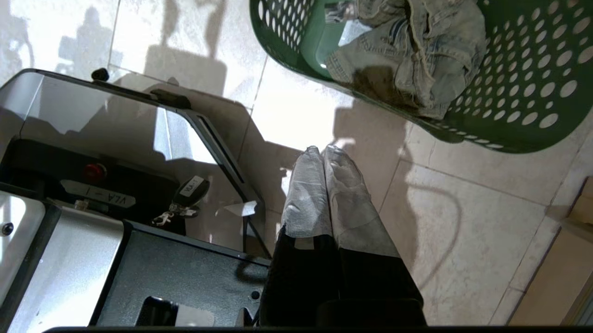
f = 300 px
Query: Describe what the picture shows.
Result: A gripper with two silvery fingers points down over a beige tiled floor, with a green perforated basket holding crumpled fabric at the top right and black and silver equipment with a red button on the left.
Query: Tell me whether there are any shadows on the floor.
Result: Yes, there are several dark shadows across the floor.
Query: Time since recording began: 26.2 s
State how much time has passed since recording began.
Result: 26.2 seconds
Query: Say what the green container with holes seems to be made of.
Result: It seems to be made of plastic.
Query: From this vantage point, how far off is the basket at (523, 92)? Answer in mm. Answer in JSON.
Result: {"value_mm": 415}
